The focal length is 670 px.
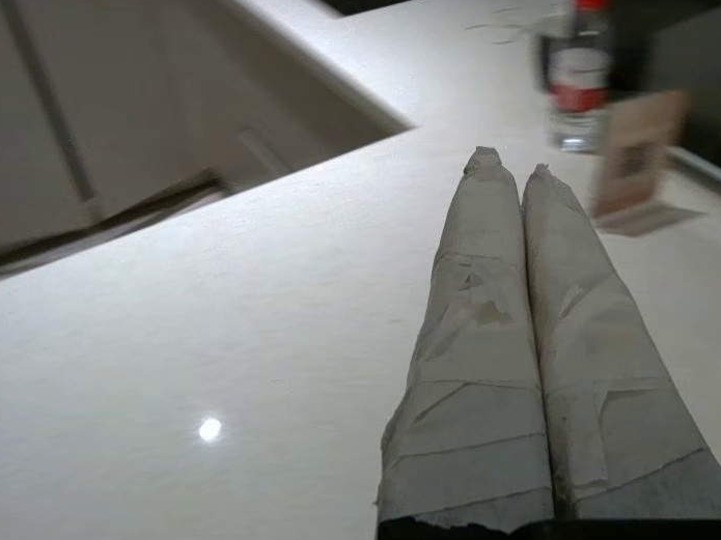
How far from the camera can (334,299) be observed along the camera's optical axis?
25.92 inches

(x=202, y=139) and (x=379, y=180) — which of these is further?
(x=202, y=139)

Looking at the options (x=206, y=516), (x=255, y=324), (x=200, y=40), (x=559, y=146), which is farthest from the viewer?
(x=200, y=40)

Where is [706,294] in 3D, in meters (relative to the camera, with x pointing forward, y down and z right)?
(0.622, 0.026, 0.344)

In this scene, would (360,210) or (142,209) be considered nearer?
(360,210)

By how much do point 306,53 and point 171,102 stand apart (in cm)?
86.4

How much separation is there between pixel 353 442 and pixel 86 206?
4.963 ft

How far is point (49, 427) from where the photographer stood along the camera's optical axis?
57.4 cm

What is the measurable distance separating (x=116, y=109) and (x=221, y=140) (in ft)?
0.853

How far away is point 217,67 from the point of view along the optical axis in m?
1.564

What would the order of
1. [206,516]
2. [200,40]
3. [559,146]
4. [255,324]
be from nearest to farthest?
1. [206,516]
2. [255,324]
3. [559,146]
4. [200,40]

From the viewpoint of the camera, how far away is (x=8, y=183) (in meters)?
1.718

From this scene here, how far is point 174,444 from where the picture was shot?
55.5cm

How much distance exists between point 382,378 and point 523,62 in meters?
0.617

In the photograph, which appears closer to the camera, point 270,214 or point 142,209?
point 270,214

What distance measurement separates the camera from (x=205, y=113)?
69.39 inches

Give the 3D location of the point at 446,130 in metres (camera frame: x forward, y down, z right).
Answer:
(0.859, -0.182, 0.113)

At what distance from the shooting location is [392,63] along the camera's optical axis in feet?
3.254

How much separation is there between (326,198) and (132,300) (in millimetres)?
229

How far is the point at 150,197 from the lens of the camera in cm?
194.3

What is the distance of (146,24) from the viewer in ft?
5.391

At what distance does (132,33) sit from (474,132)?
3.634 feet

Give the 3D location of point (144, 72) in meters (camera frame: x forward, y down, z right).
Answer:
(1.714, -0.489, -0.525)
